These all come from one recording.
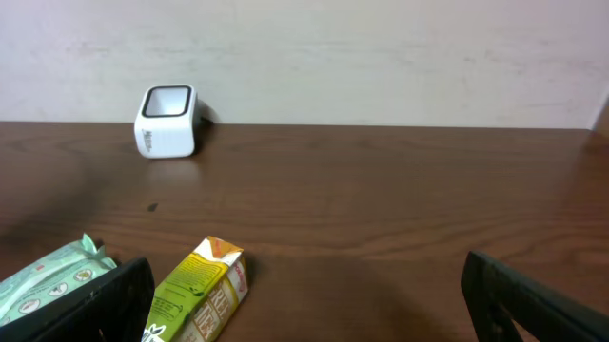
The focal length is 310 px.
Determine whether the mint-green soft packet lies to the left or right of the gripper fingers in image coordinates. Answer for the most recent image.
left

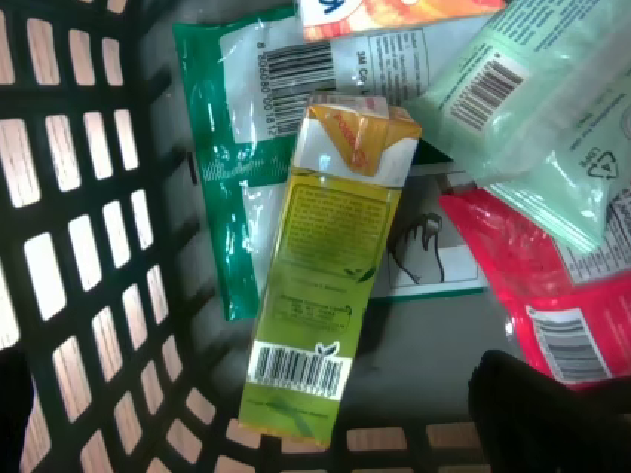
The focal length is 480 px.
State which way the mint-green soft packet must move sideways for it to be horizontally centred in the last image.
left

